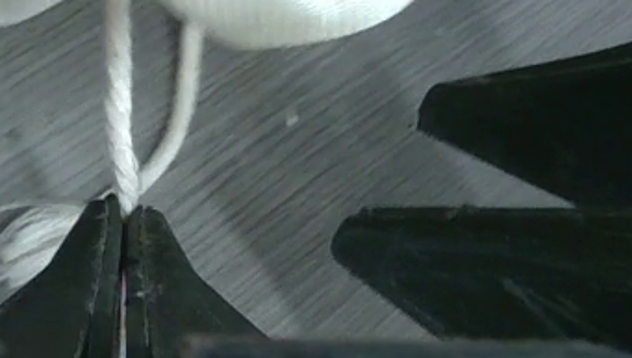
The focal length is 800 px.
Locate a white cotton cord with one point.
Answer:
(121, 106)

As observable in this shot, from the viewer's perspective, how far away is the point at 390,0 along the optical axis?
3.88 inches

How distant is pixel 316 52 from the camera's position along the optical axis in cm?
23.8

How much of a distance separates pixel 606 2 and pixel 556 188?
111 millimetres

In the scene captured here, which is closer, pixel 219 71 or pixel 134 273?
pixel 134 273

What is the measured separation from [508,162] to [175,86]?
0.088 metres

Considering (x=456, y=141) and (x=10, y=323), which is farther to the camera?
(x=456, y=141)

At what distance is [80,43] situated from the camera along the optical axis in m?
0.200

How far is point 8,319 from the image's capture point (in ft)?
0.278

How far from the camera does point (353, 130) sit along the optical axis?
243mm

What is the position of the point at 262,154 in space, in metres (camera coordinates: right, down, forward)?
(-0.016, -0.007, 0.228)

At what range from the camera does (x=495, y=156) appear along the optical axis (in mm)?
219

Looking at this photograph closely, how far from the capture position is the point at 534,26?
28.2cm

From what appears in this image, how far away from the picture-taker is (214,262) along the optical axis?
8.61 inches

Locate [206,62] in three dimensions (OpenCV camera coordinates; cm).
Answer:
(-3.0, -3.2, 21.9)

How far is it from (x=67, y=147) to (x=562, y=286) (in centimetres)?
11.7

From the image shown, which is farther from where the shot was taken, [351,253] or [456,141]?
[456,141]
